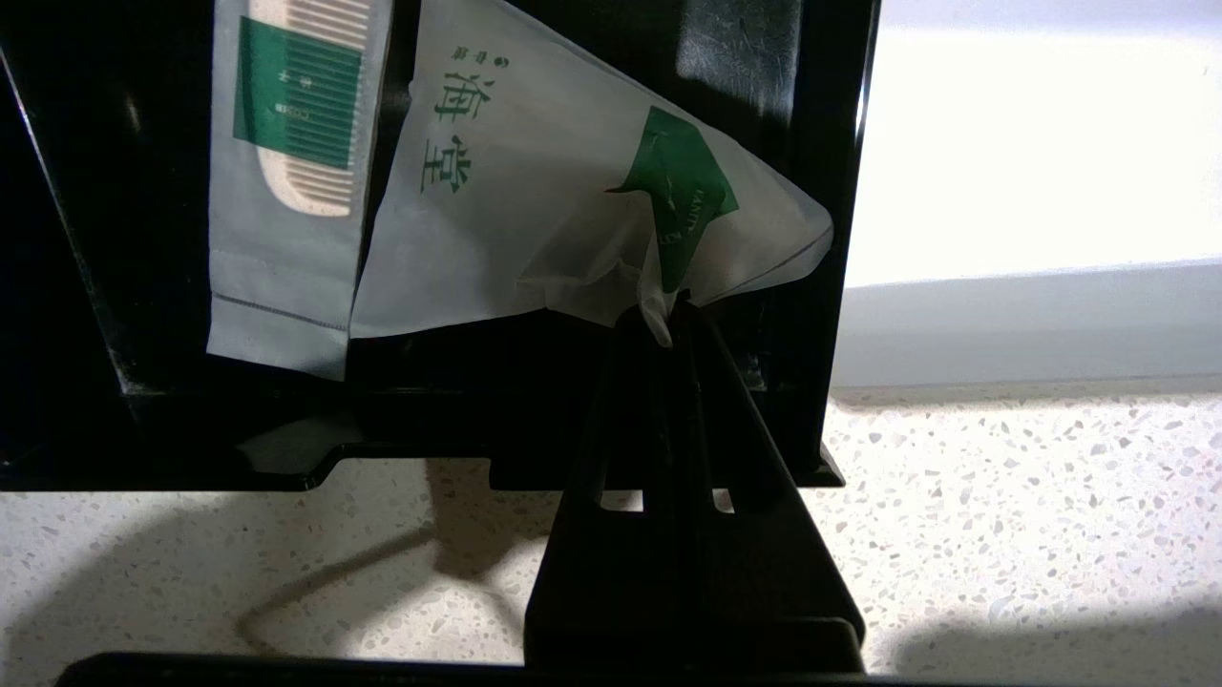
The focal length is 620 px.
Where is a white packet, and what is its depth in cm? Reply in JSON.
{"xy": [516, 232], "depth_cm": 14.2}
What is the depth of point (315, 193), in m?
0.157
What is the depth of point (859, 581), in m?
0.217
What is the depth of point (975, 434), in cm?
19.8
